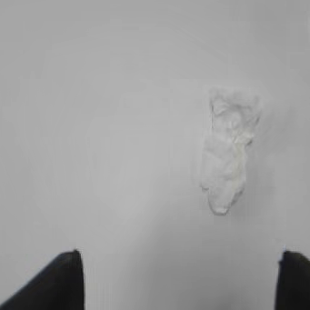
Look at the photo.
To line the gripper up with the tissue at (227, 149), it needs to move 1.6 inches to the right.
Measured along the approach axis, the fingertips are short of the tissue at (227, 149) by 9.1 inches.
